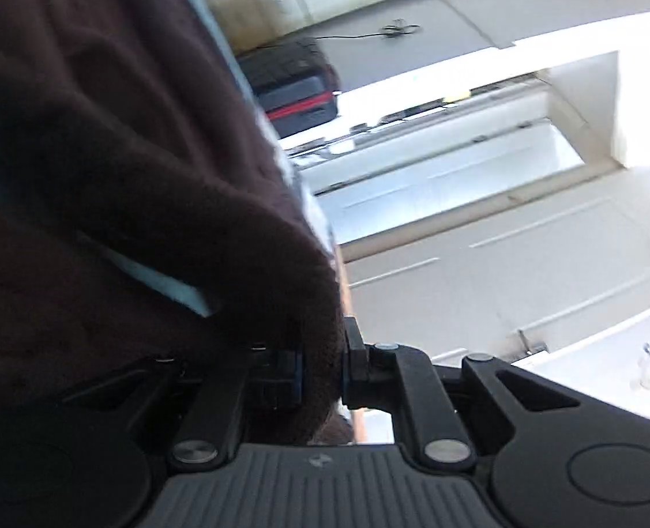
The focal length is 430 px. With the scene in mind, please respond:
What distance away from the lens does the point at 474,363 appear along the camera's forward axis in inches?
3.70

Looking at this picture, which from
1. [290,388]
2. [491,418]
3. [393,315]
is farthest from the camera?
[393,315]

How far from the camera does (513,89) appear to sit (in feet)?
9.196

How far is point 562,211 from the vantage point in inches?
91.47

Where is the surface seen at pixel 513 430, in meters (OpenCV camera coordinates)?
(0.033, 0.029, 0.067)

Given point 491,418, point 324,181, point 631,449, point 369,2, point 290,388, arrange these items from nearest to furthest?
point 631,449, point 491,418, point 290,388, point 369,2, point 324,181

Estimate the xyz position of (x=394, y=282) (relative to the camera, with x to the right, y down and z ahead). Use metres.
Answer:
(0.386, 0.102, 2.412)

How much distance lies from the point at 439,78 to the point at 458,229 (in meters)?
1.076

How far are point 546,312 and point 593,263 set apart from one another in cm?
41.8

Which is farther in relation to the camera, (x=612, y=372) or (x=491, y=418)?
(x=612, y=372)

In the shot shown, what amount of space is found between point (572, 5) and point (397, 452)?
7.167 feet

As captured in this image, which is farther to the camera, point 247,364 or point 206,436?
point 247,364

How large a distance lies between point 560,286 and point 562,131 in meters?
1.295

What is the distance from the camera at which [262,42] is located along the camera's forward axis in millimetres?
1946

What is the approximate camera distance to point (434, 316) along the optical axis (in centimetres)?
225.4

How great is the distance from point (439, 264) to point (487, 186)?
35.34 inches

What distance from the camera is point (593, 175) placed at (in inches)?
93.50

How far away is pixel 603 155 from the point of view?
2.400 meters

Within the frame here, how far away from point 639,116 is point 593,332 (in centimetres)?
124.3

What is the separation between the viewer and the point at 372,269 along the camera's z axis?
2.480 m

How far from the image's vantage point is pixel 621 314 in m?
1.917

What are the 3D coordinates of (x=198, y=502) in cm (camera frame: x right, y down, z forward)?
(-1.8, 3.4, 5.3)

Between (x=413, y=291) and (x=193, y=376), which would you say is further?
(x=413, y=291)
